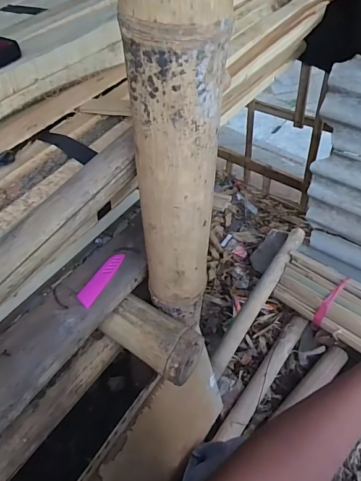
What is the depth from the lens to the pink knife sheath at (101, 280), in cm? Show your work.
Edges: (123, 253), (81, 304)
Physical size across the line of sight ≈ 9.6 cm
Size in the image = sqrt((123 - 81)^2 + (304 - 253)^2) = 66 px
Focal length ≈ 380 px
Depth = focal length * physical size / size in the image = 380 * 9.6 / 66 = 55.3 cm
